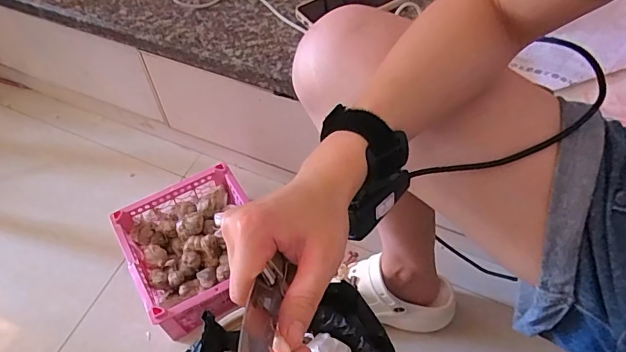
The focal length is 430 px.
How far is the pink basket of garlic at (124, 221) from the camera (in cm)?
74.7
